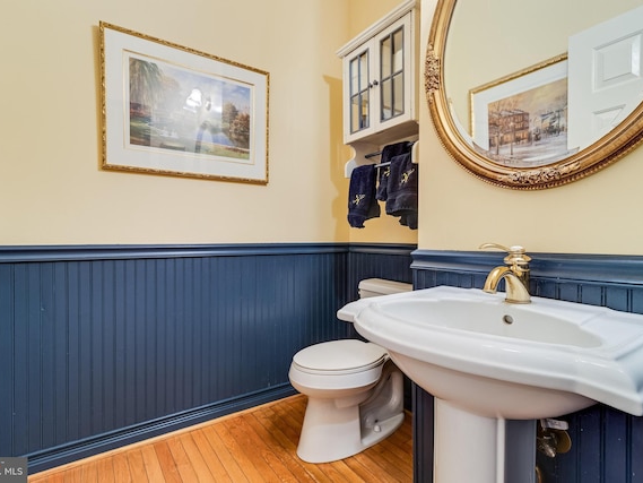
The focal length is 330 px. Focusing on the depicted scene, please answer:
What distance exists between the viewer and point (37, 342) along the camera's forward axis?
1.28m

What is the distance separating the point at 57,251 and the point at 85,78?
0.72m

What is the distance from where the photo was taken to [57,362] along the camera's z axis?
1309mm

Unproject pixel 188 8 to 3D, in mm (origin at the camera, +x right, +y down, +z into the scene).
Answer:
(-635, -1106, 1558)

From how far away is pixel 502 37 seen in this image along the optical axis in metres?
1.03

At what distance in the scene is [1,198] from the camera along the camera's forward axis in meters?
1.20

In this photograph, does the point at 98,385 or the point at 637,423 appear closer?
the point at 637,423

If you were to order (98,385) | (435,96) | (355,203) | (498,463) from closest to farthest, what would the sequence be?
(498,463), (435,96), (98,385), (355,203)

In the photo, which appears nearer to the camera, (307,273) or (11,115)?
(11,115)

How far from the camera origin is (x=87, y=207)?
4.48 ft

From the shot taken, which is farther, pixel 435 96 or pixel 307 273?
pixel 307 273

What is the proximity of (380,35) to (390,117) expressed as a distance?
39 cm

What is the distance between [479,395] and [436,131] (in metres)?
0.87

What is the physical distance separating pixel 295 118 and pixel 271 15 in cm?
55

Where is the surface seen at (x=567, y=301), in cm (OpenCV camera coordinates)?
(62, 15, 86)

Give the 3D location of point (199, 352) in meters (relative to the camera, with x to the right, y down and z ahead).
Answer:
(-0.61, 0.55, 1.64)

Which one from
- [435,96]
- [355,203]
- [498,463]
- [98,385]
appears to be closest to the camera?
[498,463]

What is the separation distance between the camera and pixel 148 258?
4.91ft

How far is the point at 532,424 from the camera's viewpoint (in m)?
0.73

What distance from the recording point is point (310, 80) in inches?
78.3

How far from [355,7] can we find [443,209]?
167cm

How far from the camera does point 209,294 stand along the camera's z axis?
1.67 m

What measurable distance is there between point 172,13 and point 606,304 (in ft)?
6.40
